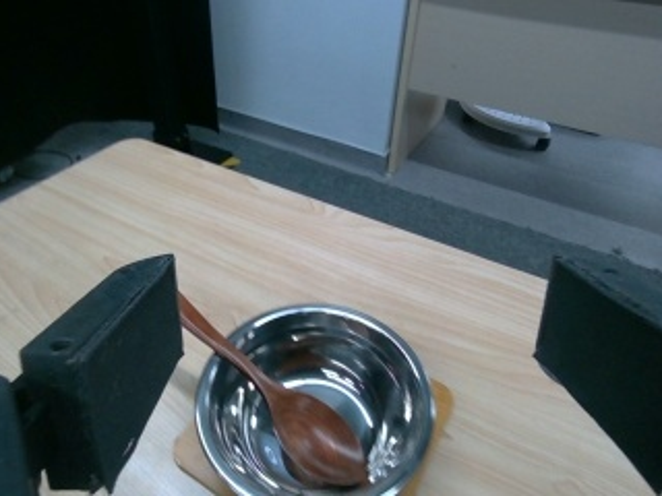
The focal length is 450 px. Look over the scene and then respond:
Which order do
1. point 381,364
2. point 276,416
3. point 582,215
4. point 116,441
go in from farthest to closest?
point 582,215 > point 381,364 > point 276,416 > point 116,441

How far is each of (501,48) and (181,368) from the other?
4.204 feet

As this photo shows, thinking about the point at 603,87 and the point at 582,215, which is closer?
the point at 603,87

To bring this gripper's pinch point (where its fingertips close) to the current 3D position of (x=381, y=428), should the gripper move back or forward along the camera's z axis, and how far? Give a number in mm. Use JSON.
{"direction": "forward", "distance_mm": 166}

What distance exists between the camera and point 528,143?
186.7 cm

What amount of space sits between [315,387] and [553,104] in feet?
4.189

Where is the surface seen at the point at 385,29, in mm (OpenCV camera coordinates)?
(166, -663, 1362)

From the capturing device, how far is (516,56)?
4.120 ft

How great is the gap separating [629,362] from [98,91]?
5.437 feet

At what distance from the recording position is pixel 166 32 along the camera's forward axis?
4.388 feet

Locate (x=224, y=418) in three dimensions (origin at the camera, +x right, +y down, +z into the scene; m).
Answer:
(-0.062, 0.099, 0.258)

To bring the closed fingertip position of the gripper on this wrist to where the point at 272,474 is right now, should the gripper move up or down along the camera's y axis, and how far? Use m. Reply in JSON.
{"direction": "down", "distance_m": 0.116}

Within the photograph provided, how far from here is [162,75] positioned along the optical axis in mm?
1390

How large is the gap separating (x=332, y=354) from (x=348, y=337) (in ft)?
0.055

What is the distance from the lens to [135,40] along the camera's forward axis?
134.0 centimetres

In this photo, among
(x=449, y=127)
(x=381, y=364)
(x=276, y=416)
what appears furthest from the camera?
(x=449, y=127)

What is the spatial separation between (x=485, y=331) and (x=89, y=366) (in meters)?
0.343

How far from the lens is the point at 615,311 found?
0.251 feet

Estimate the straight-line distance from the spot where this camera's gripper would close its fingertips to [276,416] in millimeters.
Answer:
180

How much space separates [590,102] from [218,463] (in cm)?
136.8

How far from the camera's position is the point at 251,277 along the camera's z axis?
395 millimetres

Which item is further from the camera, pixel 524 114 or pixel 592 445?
pixel 524 114

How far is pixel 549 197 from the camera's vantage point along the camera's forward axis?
158.6cm

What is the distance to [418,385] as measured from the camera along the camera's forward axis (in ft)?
0.872

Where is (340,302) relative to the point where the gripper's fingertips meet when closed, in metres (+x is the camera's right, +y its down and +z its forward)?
(0.001, 0.039, 0.265)

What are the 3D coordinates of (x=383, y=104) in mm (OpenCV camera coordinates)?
(177, -485, 1517)
